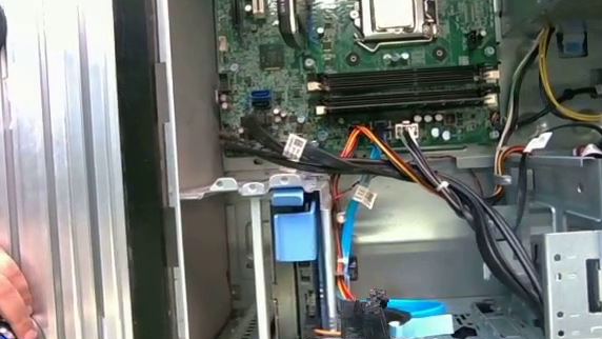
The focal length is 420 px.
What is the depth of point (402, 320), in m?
0.171
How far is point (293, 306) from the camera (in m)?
0.233
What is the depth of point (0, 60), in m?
0.397
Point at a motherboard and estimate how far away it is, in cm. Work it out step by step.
Location: (354, 2)
Edges: (217, 26), (493, 17)
Size in pixels = sqrt((493 - 217)^2 + (26 - 17)^2) = 276 px
Real size: about 24.4 cm
Depth = focal length * real size / size in pixels = 420 * 24.4 / 276 = 37.1 cm
